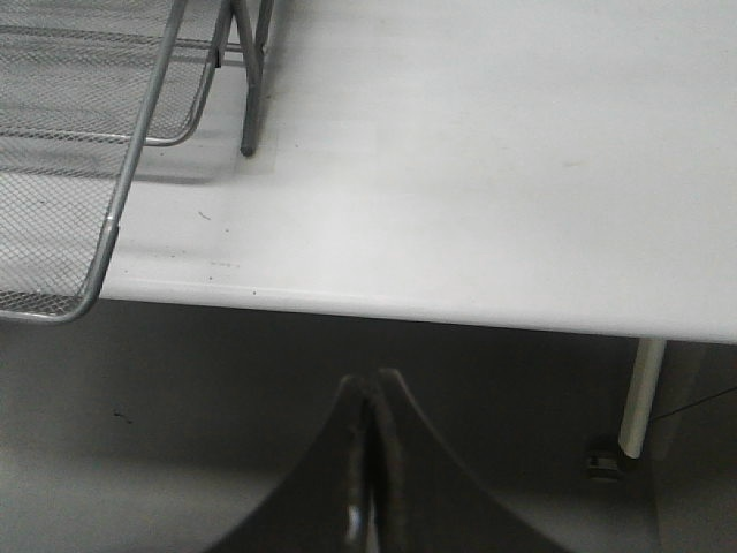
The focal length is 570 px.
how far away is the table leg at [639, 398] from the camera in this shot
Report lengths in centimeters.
91.6 centimeters
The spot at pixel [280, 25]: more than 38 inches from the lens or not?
Nope
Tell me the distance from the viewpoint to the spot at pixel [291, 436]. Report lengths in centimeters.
106.9 centimeters
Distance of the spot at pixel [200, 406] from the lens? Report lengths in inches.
43.0 inches
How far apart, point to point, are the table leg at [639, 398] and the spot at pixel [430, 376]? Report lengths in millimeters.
369 millimeters
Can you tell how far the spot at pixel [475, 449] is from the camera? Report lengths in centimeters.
105.6 centimeters
